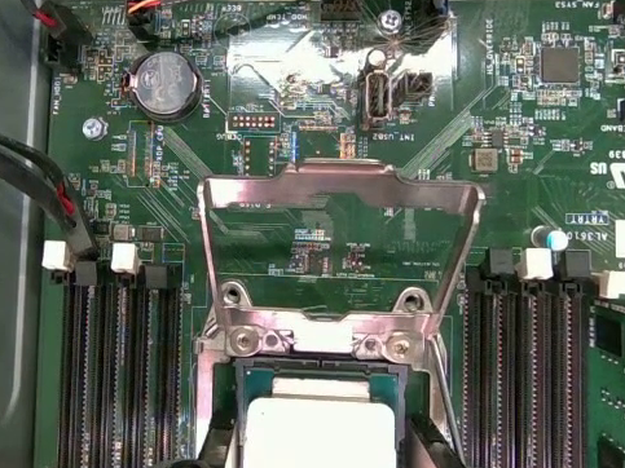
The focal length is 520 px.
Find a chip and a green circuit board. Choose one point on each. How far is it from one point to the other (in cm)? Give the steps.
Chip: at (559, 62), depth ≈ 15.7 cm
Green circuit board: at (516, 115), depth ≈ 15.8 cm
Gap in the image plane ≈ 2.1 cm
Depth gap = 15.8 - 15.7 = 0.1 cm
Total distance = √(gap in the image plane² + depth gap²) = √(2.1² + 0.1²) = 2.1 cm
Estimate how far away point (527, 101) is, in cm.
15.8
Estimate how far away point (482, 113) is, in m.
0.159
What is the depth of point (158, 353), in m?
0.159
